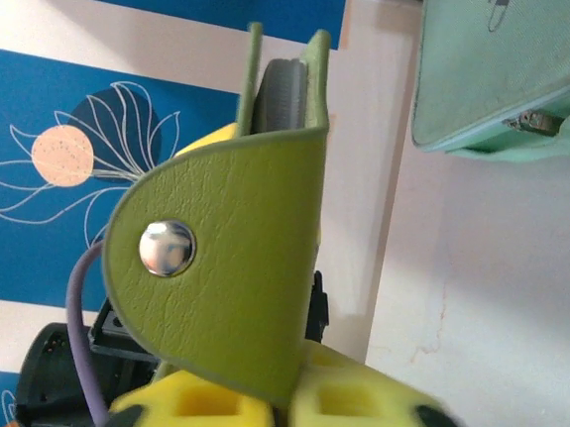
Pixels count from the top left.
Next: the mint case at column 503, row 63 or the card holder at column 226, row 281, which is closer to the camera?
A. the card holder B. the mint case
A. the card holder
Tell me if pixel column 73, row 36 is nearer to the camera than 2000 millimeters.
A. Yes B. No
A. Yes
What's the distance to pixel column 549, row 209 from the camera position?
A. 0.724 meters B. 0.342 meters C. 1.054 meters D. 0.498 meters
B. 0.342 meters
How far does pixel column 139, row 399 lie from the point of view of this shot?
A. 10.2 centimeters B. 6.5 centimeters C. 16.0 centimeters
B. 6.5 centimeters
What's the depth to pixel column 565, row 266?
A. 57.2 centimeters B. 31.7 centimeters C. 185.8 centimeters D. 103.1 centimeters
B. 31.7 centimeters
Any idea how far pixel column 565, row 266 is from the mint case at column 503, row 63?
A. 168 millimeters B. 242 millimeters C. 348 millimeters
A. 168 millimeters
